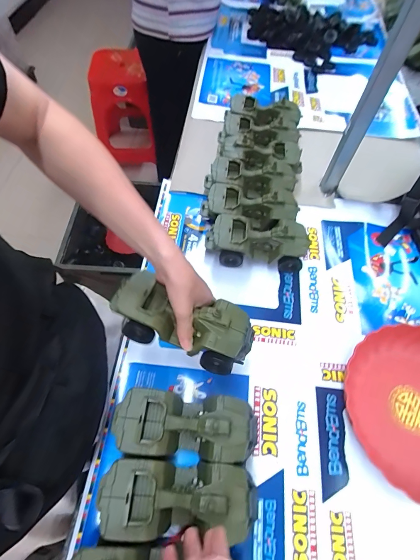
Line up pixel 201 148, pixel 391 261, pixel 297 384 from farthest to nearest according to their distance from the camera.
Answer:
1. pixel 201 148
2. pixel 391 261
3. pixel 297 384

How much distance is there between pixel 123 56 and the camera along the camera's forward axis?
131.3 centimetres

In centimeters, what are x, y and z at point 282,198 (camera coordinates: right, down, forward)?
(14.2, -15.9, 58.1)

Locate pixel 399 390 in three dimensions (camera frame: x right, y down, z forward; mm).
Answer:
(304, 178, 479)

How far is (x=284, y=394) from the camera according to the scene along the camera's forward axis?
1.550ft

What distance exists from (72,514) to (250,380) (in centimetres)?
29.9

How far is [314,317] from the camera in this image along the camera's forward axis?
53.9 centimetres

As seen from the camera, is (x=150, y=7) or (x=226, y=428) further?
(x=150, y=7)

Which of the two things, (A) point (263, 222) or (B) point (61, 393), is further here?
(A) point (263, 222)

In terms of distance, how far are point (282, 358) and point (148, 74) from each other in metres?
1.113

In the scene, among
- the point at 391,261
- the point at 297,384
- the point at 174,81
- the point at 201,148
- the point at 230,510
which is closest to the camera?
the point at 230,510

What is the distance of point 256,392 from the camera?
1.558 ft

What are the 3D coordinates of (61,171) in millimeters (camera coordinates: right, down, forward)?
(-164, -119, 329)

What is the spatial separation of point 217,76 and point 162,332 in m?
0.924

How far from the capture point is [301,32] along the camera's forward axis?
3.162 feet

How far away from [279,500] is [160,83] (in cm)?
124.6

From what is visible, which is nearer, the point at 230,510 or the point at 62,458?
the point at 62,458

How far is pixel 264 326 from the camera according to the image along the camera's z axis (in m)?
0.527

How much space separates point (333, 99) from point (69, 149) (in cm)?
101.8

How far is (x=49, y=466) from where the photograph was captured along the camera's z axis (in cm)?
28.1

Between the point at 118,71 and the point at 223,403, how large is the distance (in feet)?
4.891

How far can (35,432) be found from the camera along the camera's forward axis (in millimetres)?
276

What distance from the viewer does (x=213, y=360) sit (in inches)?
15.30
